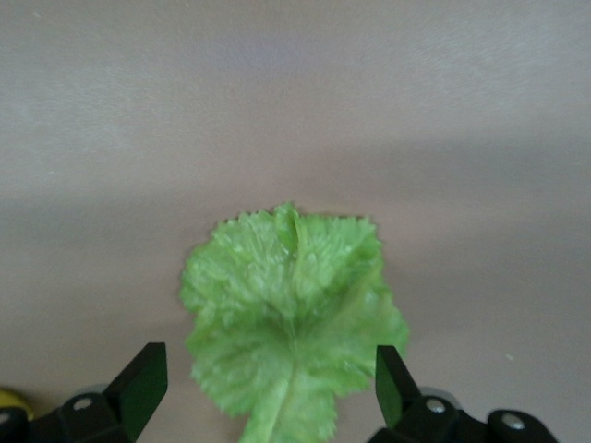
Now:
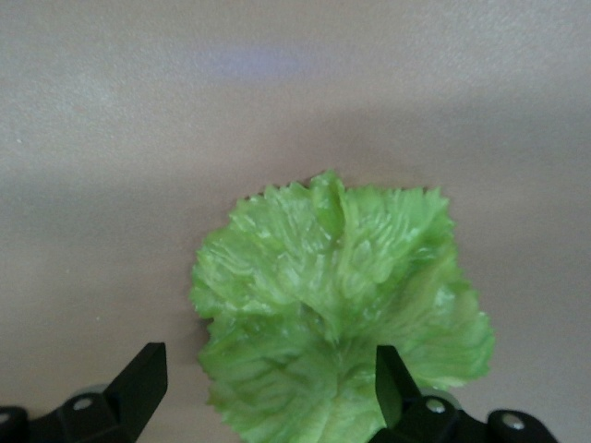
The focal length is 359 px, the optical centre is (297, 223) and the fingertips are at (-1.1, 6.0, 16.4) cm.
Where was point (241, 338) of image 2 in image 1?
[218, 328]
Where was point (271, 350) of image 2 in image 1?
[241, 338]
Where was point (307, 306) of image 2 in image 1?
[270, 305]
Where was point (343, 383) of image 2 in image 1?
[298, 367]
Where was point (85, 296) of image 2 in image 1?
[94, 295]
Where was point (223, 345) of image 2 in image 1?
[204, 333]
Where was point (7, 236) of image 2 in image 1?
[33, 246]
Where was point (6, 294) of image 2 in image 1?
[26, 293]
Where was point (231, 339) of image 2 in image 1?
[211, 329]
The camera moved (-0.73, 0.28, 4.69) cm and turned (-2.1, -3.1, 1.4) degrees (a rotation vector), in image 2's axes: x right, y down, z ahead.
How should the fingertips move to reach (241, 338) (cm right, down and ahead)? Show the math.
In image 1: (218, 328)
Lens distortion: small, but the shift is too small to rely on once the turn is undone
Estimated depth ≈ 14.9 cm
Right of the camera = (x − centre x) × depth ÷ focal length = (241 − 297) × 14.9 ÷ 359 = -2.3 cm
Down from the camera = (y − centre y) × depth ÷ focal length = (338 − 223) × 14.9 ÷ 359 = 4.8 cm
Offset = (right, down, depth) − fingertips = (-2.3, 4.8, 14.9) − (-1.1, 6.0, 16.4) = (-1.2, -1.2, -1.5) cm
Would the fingertips close on that exact spot? maybe
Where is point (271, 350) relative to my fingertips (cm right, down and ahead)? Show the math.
In image 1: (241, 338)
Lens distortion: small
With the camera's turn undone = (241, 338) rotated by (2.1, 3.1, -1.4) degrees = (264, 324)
Parallax in y = 324 − 350 = -26 px
Pixels from centre = 324 − 223 = 101 px
Depth = (focal length × move down − pixels from centre × move ahead) ÷ parallax = (359 × 0.28 − 101 × 4.69) ÷ (-26) = (100.52 − 473.69) ÷ (-26) = -373.17 ÷ (-26) = 14.4 cm
Right of the camera = (x − centre x) × depth ÷ focal length = (271 − 297) × 14.4 ÷ 359 = -1.0 cm
Down from the camera = (y − centre y) × depth ÷ focal length = (350 − 223) × 14.4 ÷ 359 = 5.1 cm
Offset = (right, down, depth) − fingertips = (-1.0, 5.1, 14.4) − (-1.1, 6.0, 16.4) = (0.1, -0.9, -2.0) cm
Would the fingertips close on that exact spot? maybe
